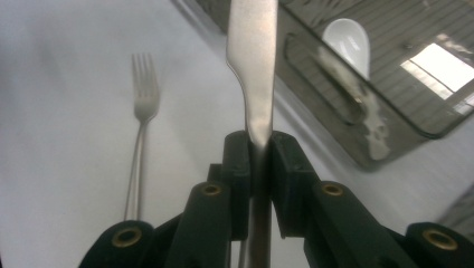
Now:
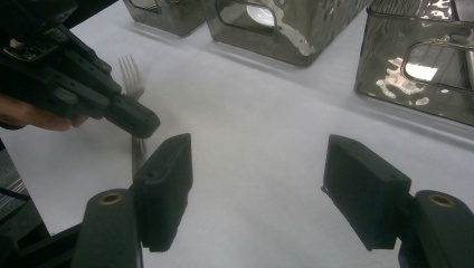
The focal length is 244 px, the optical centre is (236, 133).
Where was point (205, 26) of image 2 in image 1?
hidden
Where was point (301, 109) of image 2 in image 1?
hidden
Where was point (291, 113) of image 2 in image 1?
hidden
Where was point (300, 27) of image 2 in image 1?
[393, 150]
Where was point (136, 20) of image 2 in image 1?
out of view
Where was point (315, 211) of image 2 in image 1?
out of view
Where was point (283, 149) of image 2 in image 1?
out of view
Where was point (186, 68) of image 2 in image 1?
[217, 97]
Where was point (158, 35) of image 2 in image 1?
[194, 14]
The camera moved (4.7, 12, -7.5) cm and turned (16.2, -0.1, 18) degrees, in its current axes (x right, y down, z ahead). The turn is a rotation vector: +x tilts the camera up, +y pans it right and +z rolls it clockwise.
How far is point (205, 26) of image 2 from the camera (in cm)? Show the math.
Same point in image 1: hidden, so can't triangulate
Estimated depth ≈ 36.6 cm
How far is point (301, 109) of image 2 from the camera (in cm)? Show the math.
Same point in image 1: hidden, so can't triangulate
Estimated depth ≈ 22.7 cm
